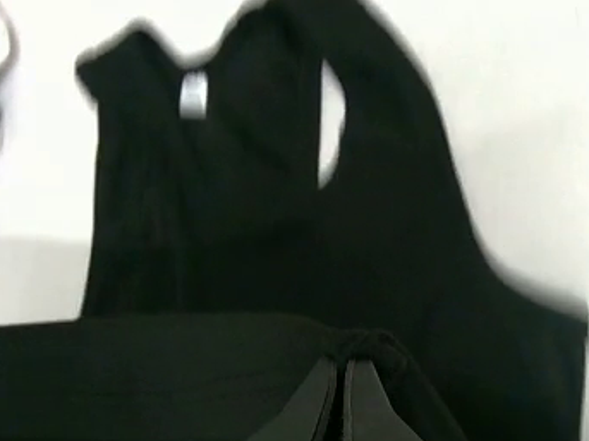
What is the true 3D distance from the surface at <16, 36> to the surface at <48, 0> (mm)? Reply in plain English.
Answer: The 3D distance between the surface at <16, 36> and the surface at <48, 0> comes to 45 millimeters.
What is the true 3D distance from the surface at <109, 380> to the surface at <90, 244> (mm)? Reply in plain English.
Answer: The 3D distance between the surface at <109, 380> and the surface at <90, 244> comes to 323 millimeters.
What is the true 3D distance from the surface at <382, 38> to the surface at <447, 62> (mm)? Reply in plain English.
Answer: The 3D distance between the surface at <382, 38> and the surface at <447, 62> comes to 39 millimeters.
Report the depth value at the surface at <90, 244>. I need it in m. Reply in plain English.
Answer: The z-distance from the camera to the surface at <90, 244> is 0.49 meters.
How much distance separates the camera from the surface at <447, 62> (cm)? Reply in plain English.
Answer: The estimated depth of the surface at <447, 62> from the camera is 35 centimeters.
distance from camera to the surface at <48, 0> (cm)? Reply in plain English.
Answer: Relative to the camera, the surface at <48, 0> sits at a depth of 57 centimeters.
